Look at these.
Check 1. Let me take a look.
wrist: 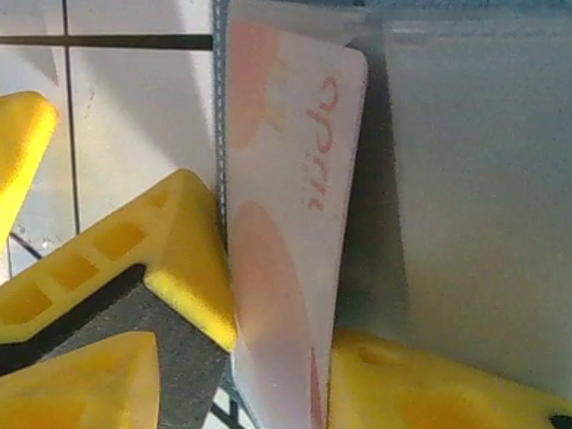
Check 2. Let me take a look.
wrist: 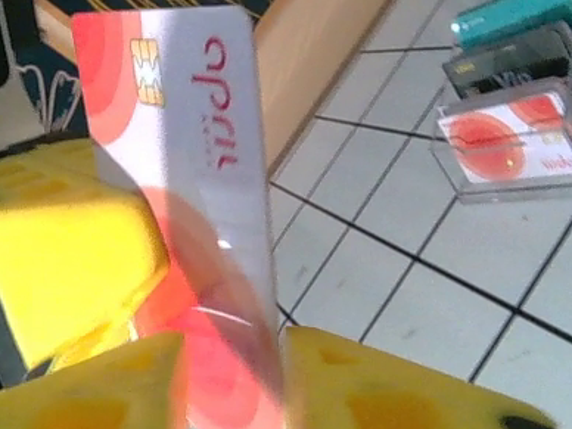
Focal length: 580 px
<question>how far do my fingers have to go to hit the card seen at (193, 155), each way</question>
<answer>Left 0.6cm, up 3.0cm, forward 1.4cm</answer>
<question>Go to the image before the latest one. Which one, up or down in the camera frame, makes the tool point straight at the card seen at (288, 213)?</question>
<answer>Up</answer>
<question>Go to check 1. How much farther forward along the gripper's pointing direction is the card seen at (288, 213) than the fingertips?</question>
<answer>0.8cm</answer>
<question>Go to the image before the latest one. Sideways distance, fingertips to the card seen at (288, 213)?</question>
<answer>Right 0.8cm</answer>
